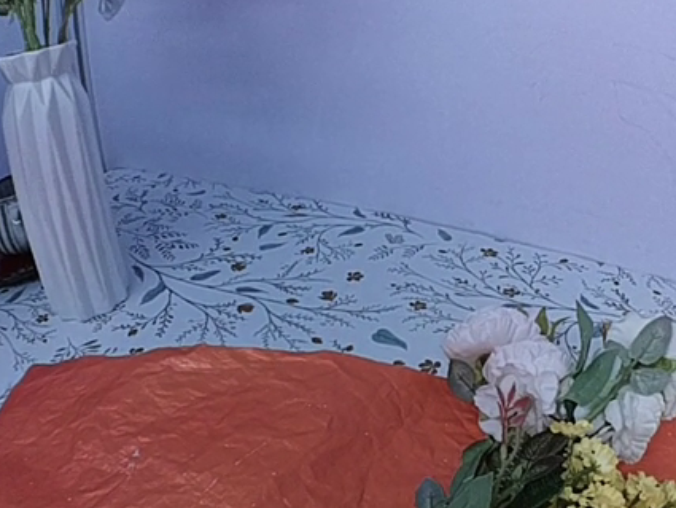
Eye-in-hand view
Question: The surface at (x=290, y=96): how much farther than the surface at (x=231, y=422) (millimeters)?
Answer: ~305 millimeters

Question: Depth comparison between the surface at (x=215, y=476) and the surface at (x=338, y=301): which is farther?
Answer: The surface at (x=338, y=301)

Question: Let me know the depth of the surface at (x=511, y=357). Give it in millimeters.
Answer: ~311 millimeters

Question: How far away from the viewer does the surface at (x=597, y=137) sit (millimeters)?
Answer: ~474 millimeters

